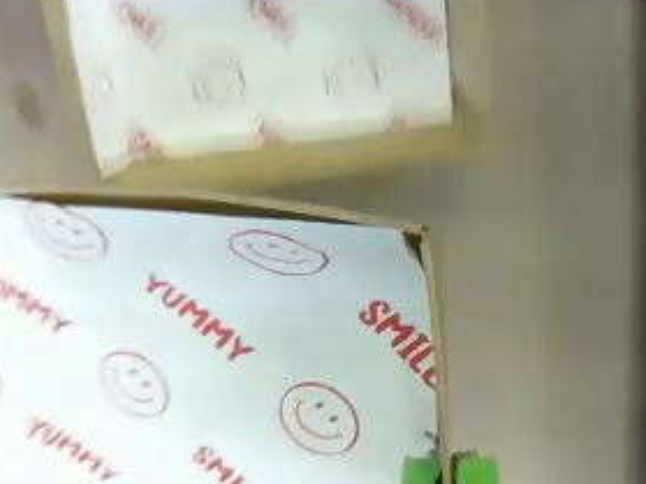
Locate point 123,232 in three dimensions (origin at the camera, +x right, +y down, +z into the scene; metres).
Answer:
(-0.036, -0.002, 0.150)

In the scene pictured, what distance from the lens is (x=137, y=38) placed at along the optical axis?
28.0 cm

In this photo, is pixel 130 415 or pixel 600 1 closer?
pixel 130 415

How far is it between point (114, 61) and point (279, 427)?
17.4cm

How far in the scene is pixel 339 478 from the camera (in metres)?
0.157

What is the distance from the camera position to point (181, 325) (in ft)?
0.498

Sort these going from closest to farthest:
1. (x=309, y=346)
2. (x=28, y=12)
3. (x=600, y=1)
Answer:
(x=309, y=346), (x=600, y=1), (x=28, y=12)

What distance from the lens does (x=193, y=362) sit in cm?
15.4

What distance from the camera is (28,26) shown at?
0.283 m

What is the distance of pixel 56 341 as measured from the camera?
16.2cm

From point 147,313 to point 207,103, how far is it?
147 mm

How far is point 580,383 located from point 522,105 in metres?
0.117

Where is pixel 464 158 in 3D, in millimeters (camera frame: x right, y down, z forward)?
(48, -29, 285)

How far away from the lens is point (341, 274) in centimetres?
14.1

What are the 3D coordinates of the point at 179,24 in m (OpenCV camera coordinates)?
(-0.050, -0.073, 0.276)

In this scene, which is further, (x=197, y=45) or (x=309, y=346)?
(x=197, y=45)

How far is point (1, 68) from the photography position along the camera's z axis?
0.953 ft

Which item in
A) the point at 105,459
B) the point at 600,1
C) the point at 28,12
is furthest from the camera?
the point at 28,12

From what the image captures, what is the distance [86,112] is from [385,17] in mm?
112

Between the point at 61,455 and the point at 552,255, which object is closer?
the point at 61,455

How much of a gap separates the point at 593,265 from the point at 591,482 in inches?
4.20

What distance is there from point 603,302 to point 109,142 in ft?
0.629

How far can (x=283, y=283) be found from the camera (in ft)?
0.471
